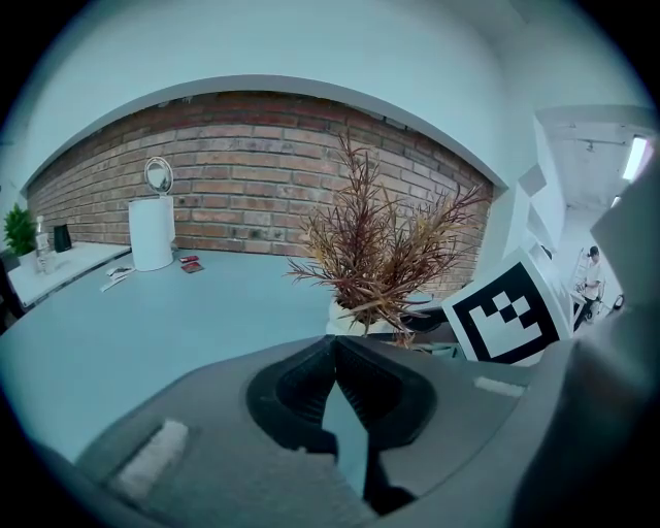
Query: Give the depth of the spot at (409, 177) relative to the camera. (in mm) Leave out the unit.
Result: 633
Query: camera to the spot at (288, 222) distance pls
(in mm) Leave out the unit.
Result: 595
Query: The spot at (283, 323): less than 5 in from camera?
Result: No
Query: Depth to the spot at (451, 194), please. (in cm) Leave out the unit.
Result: 70.2
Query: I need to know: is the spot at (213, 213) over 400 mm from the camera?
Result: Yes
